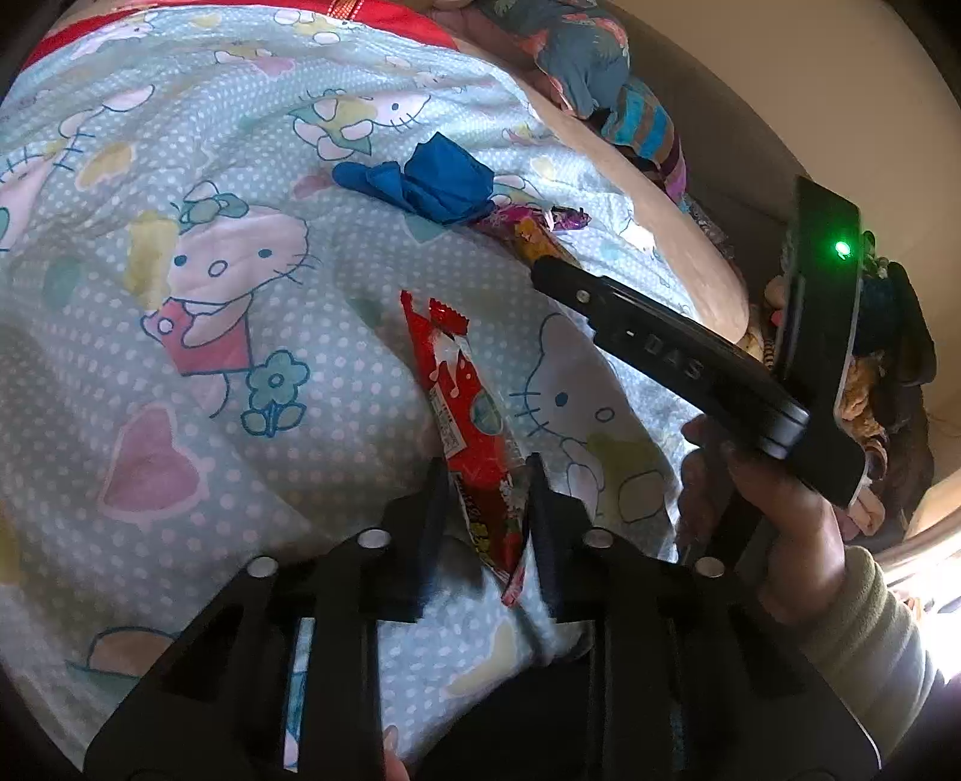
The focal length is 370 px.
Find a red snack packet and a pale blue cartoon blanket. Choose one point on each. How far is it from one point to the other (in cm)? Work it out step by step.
Red snack packet: pixel (482, 451), depth ≈ 11.2 cm
Pale blue cartoon blanket: pixel (211, 397), depth ≈ 8.9 cm
Offset in the image plane ≈ 8.2 cm
Depth offset = 11.2 - 8.9 = 2.3 cm
Distance = √(offset in the image plane² + depth offset²) = √(8.2² + 2.3²) = 8.5 cm
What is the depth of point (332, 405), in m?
0.107
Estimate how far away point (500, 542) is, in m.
0.102
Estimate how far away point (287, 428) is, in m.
0.096
